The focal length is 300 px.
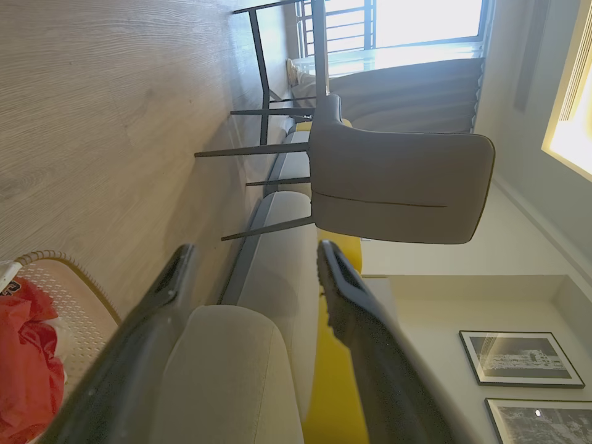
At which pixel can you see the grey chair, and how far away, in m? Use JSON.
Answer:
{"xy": [395, 184], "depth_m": 1.007}

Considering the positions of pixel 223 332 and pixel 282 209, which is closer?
pixel 223 332

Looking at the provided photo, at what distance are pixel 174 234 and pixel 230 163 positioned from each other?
62.4 centimetres

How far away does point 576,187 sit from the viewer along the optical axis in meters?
2.948

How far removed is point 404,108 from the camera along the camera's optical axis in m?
3.674

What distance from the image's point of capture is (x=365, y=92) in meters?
3.497

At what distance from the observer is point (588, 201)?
111.00 inches

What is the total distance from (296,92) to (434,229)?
8.677 ft

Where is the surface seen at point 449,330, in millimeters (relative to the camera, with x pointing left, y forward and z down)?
(-1282, 2678, 907)

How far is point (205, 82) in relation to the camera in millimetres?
1176

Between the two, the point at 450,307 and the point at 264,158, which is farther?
the point at 450,307

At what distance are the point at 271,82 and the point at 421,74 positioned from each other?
2.046 meters

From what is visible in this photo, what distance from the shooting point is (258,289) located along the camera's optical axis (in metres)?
1.199

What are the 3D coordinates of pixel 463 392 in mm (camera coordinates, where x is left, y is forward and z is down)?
(-1177, 2254, 1206)

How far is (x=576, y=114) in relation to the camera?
273.0 cm

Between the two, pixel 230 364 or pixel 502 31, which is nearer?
pixel 230 364

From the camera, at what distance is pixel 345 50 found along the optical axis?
3.664 meters

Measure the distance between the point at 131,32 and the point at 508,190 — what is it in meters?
4.252
